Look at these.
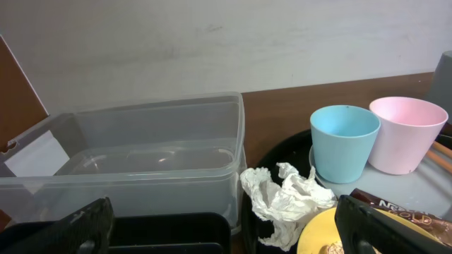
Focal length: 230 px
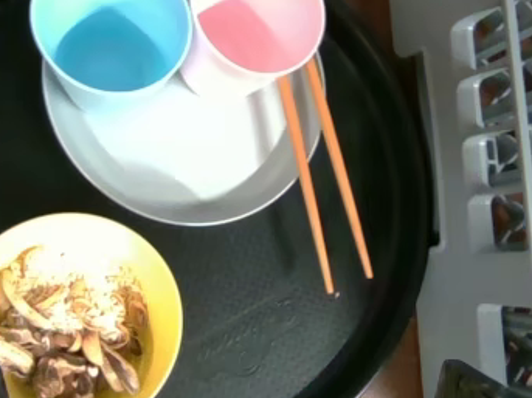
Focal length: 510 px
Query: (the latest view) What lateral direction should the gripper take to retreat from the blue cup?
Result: right
